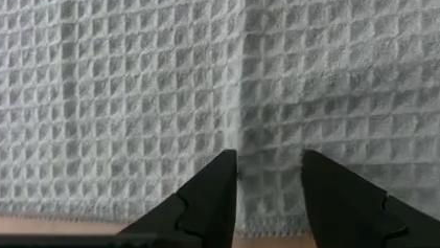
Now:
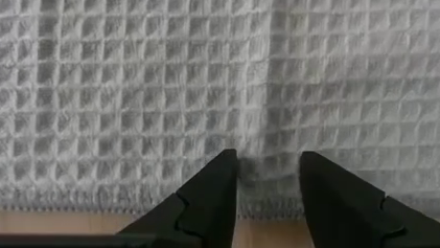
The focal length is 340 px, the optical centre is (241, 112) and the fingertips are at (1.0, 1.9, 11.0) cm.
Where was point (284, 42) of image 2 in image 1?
[259, 64]
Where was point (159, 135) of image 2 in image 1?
[157, 158]
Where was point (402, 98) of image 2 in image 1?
[394, 112]
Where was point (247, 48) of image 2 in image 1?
[225, 73]
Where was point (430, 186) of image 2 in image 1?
[431, 208]
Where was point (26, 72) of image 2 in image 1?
[57, 110]
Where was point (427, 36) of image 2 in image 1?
[421, 41]
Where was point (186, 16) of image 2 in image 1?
[173, 49]
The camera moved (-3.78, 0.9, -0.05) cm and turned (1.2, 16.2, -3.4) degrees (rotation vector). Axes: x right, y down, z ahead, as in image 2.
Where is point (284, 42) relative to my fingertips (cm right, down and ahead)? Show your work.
Match in image 1: (259, 64)
Lens distortion: small
Corrected for the turn = (259, 64) rotated by (-1.2, -16.2, 3.4) degrees = (164, 68)
Shift in x = 164 − 284 = -120 px
Pixels from centre = 164 − 241 = -77 px
Depth = (focal length × move right − pixels from centre × move ahead) ÷ shift = (340 × (-3.78) − (-77) × (-0.05)) ÷ (-120) = (-1285.2 − 3.85) ÷ (-120) = -1289.05 ÷ (-120) = 10.7 cm
Right of the camera = (x − centre x) × depth ÷ focal length = (284 − 241) × 10.7 ÷ 340 = 1.4 cm
Down from the camera = (y − centre y) × depth ÷ focal length = (42 − 112) × 10.7 ÷ 340 = -2.2 cm
Offset = (right, down, depth) − fingertips = (1.4, -2.2, 10.7) − (1.0, 1.9, 11.0) = (0.4, -4.1, -0.3) cm
Between the fingers? no
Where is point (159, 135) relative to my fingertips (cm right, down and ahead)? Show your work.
Match in image 1: (157, 158)
Lens distortion: small
Corrected for the turn = (157, 158) rotated by (-1.2, -16.2, 3.4) degrees = (40, 163)
Shift in x = 40 − 159 = -119 px
Pixels from centre = 40 − 241 = -201 px
Depth = (focal length × move right − pixels from centre × move ahead) ÷ shift = (340 × (-3.78) − (-201) × (-0.05)) ÷ (-119) = (-1285.2 − 10.05) ÷ (-119) = -1295.25 ÷ (-119) = 10.9 cm
Right of the camera = (x − centre x) × depth ÷ focal length = (159 − 241) × 10.9 ÷ 340 = -2.6 cm
Down from the camera = (y − centre y) × depth ÷ focal length = (135 − 112) × 10.9 ÷ 340 = 0.7 cm
Offset = (right, down, depth) − fingertips = (-2.6, 0.7, 10.9) − (1.0, 1.9, 11.0) = (-3.6, -1.2, -0.1) cm
Between the fingers? maybe
